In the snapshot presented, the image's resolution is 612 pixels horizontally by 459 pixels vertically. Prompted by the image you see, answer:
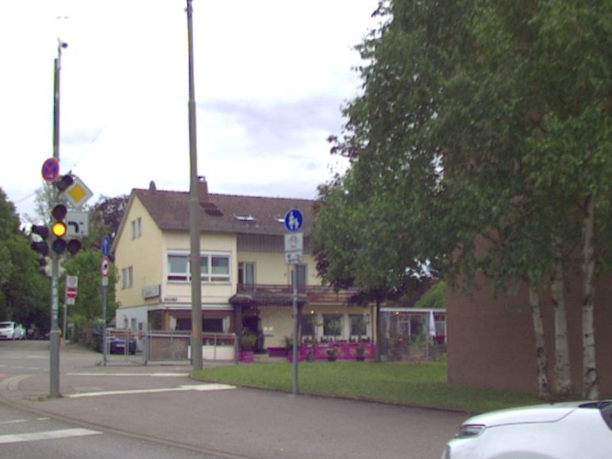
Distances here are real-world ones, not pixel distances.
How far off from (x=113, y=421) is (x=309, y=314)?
39052 millimetres

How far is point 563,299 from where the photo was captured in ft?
45.7

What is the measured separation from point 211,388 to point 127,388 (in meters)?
1.67

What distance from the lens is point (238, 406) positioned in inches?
493

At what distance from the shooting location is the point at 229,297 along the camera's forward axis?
4575 centimetres

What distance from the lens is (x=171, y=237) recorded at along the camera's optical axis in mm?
44504

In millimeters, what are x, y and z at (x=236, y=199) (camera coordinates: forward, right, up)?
(52547, -4719, 1912)

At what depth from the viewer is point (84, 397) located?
13.6 m

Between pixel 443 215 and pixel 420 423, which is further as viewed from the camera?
pixel 443 215

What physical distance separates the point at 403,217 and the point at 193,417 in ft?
13.6

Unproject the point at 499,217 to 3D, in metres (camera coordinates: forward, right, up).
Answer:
(10.32, 2.42, 0.13)

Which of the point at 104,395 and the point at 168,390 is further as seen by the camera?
the point at 168,390

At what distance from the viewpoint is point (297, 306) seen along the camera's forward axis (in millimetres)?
47096

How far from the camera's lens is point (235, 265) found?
4608cm

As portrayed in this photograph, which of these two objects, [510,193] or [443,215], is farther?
[443,215]

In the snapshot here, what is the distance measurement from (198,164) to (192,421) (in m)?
12.3

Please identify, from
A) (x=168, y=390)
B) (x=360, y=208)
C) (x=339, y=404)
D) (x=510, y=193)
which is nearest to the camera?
(x=510, y=193)

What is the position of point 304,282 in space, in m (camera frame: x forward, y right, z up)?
(49.85, -0.21, -3.27)

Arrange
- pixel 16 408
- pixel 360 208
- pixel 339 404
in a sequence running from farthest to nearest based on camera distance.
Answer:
pixel 360 208
pixel 339 404
pixel 16 408

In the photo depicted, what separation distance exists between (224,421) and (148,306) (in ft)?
120

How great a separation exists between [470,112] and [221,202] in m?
42.2

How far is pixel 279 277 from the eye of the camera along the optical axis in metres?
48.9

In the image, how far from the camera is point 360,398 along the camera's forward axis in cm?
1328
